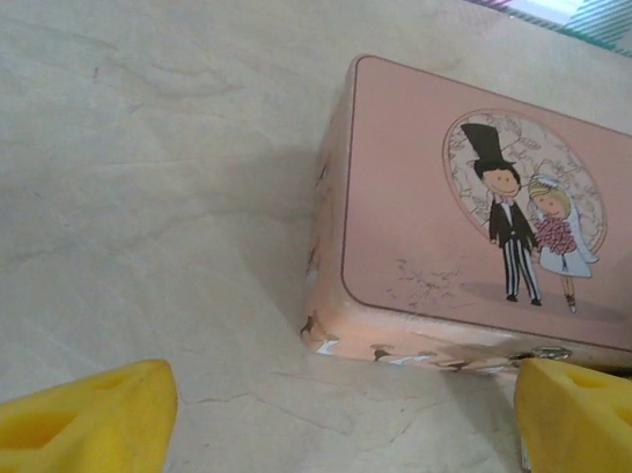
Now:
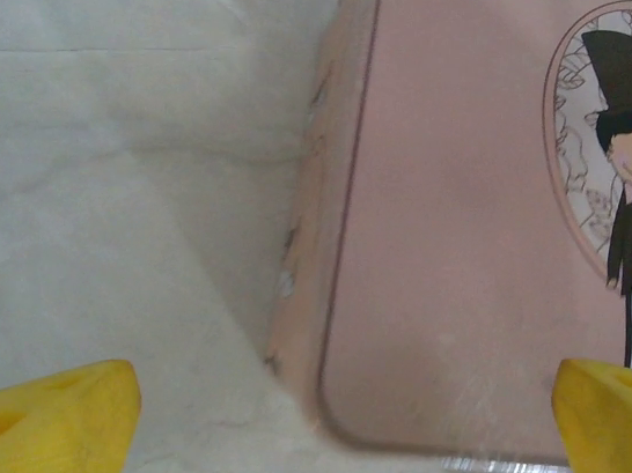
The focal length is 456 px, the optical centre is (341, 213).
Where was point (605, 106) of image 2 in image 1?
[478, 158]
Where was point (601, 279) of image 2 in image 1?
[486, 238]
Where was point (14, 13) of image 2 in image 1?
[144, 142]
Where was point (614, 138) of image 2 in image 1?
[484, 172]
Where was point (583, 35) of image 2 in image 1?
[461, 125]
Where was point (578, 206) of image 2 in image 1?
[468, 203]
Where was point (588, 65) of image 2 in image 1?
[466, 139]
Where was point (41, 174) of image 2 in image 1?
[161, 227]
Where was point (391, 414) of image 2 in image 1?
[382, 296]
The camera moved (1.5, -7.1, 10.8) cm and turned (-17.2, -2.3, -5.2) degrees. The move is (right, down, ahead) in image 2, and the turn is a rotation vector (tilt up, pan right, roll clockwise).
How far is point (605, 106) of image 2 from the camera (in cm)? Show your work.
Same point in image 1: (478, 158)
Lens distortion: small
With the camera's turn undone = (478, 158) rotated by (17.2, 2.3, 5.2) degrees = (522, 23)
Parallax in x = 522 − 605 = -83 px
Pixels from centre = 522 − 341 = 181 px
Depth = (focal length × move right − pixels from centre × move ahead) / parallax = (456 × 1.5 − 181 × 10.8) / (-83) = (684 − 1954.8) / (-83) = -1270.8 / (-83) = 15.3 cm
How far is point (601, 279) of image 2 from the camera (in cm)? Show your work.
Same point in image 1: (486, 238)
Lens distortion: small
With the camera's turn undone = (486, 238) rotated by (17.2, 2.3, 5.2) degrees = (514, 113)
Parallax in y = 113 − 279 = -166 px
Pixels from centre = 113 − 213 = -100 px
Depth = (focal length × move down − pixels from centre × move ahead) / parallax = (456 × (-7.1) − (-100) × 10.8) / (-166) = (-3237.6 − (-1080)) / (-166) = -2157.6 / (-166) = 13.0 cm
